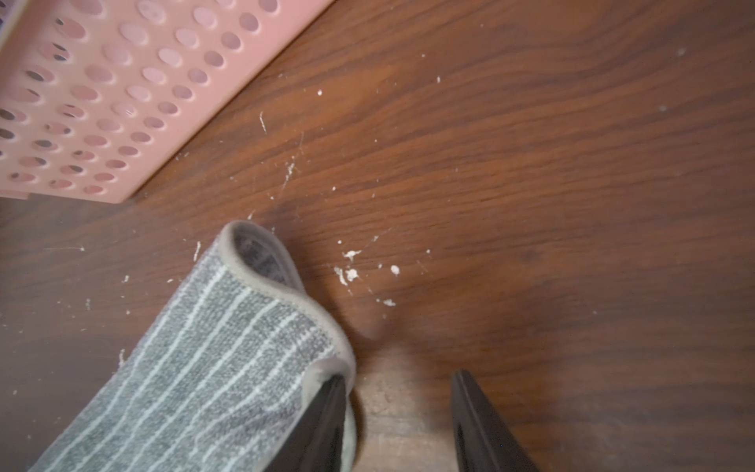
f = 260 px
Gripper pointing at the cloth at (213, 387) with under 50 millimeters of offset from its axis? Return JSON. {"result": false}
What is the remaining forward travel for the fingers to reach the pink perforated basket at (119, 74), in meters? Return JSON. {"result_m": 0.098}
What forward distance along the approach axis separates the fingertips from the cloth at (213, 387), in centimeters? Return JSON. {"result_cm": 3.2}
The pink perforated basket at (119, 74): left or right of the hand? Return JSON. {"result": "left"}
